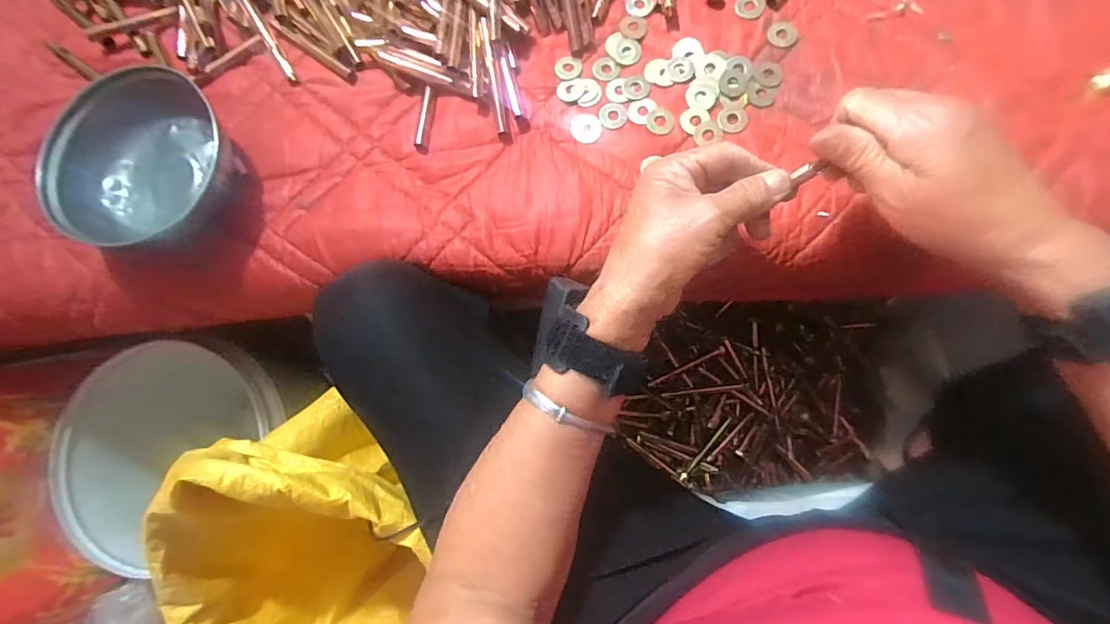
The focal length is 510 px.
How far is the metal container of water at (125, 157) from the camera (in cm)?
39.8
